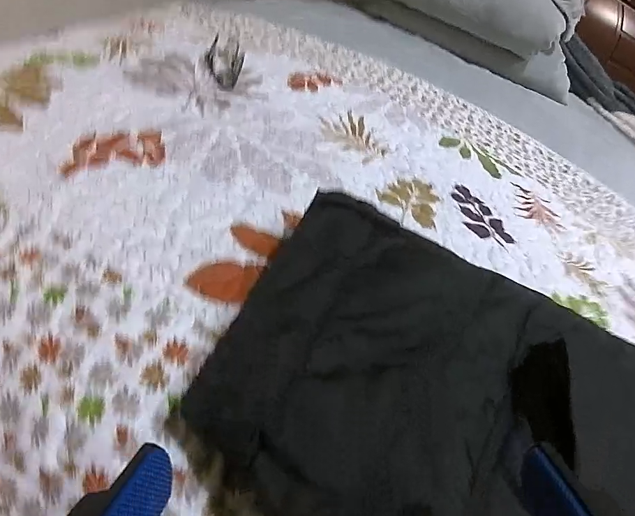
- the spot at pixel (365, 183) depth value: 35.5 centimetres
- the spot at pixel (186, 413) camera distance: 15.0 centimetres
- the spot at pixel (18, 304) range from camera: 17.0 centimetres
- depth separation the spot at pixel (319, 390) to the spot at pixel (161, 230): 7.7 centimetres
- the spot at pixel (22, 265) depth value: 18.5 centimetres
